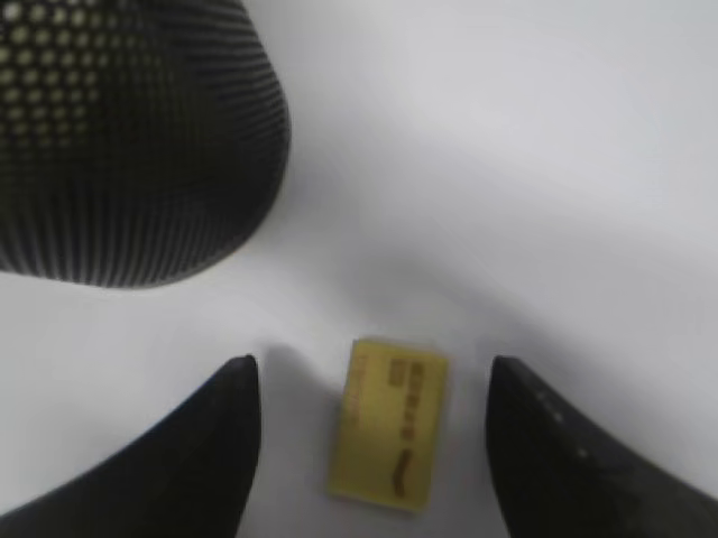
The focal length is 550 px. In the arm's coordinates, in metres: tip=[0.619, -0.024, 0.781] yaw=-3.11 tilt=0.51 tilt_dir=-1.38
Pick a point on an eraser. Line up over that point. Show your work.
Eraser: at (389, 424)
Where the gripper would land: (369, 394)
Gap right in the image: about 0.005 m
Gap up in the image: about -0.006 m
Image right, in the arm's axes = (cos(yaw), sin(yaw)) = (cos(-3.11), sin(-3.11)) = (-1.000, -0.032)
Image up, in the arm's axes = (-sin(yaw), cos(yaw)) = (0.032, -1.000)
Move = gap right * image right + gap up * image up = 0.005 * (-1.000, -0.032) + (-0.006) * (0.032, -1.000) = (-0.005, 0.006) m
Target = tip + move = (0.619, -0.024) + (-0.005, 0.006) = (0.614, -0.018) m
Length of the move = sqrt((-0.005)^2 + 0.006^2) = 0.008 m
Lined up before the move (within 0.02 m)? 0.008 < 0.02, so yes
